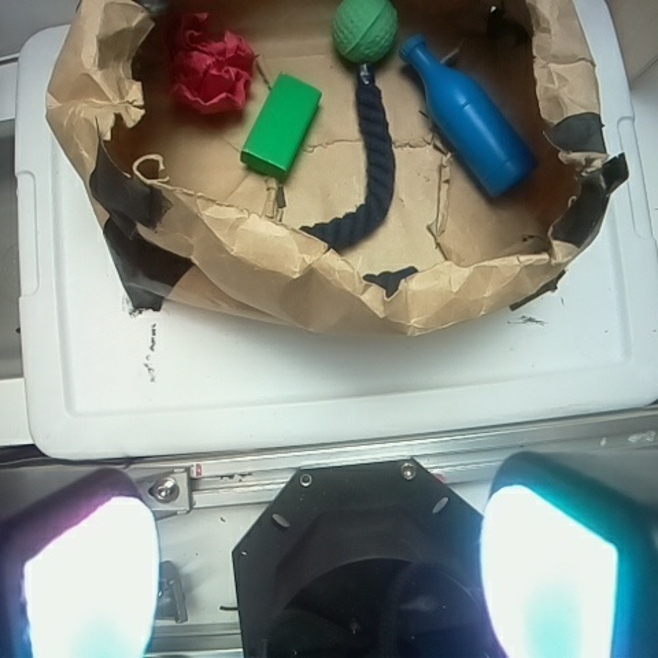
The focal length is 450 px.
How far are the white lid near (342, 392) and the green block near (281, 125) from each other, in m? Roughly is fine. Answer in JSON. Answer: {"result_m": 0.17}
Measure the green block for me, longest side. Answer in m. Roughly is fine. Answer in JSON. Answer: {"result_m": 0.06}
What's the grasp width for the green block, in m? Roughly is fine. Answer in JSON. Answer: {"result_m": 0.03}
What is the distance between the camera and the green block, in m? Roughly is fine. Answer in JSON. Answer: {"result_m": 0.28}
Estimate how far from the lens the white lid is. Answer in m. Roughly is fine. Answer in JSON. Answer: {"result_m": 0.29}
